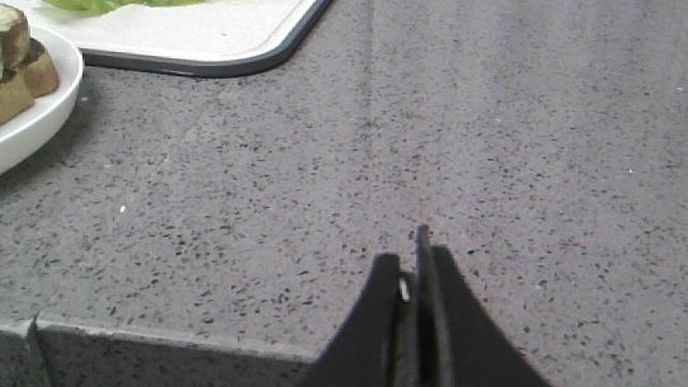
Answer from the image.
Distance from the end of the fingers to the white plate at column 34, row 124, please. 0.204 m.
